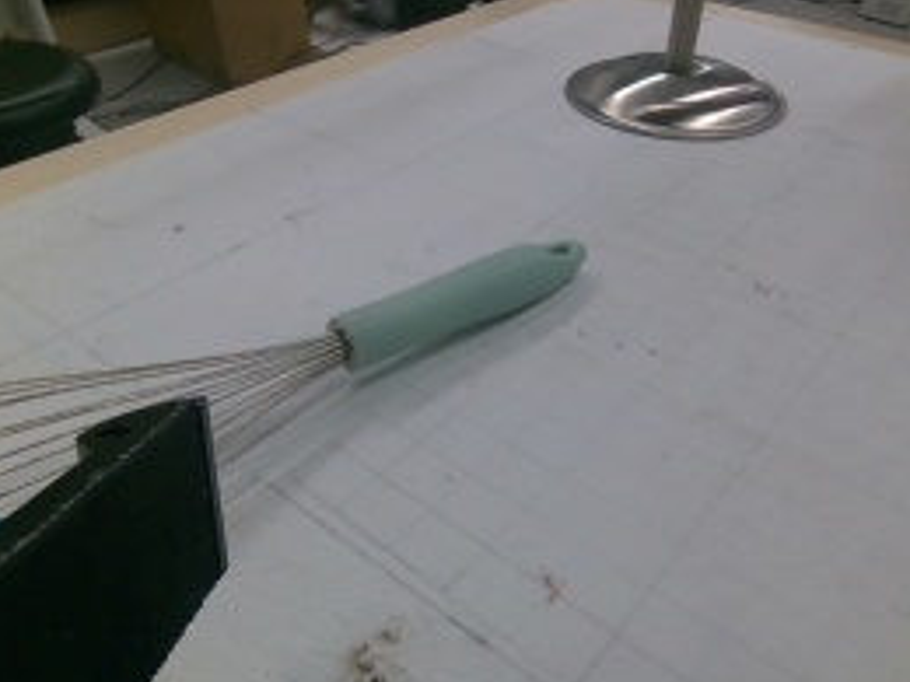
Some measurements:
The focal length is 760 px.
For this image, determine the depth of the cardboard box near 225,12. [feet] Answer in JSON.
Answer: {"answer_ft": 6.9}
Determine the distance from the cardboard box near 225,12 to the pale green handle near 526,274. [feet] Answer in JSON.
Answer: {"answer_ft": 7.2}
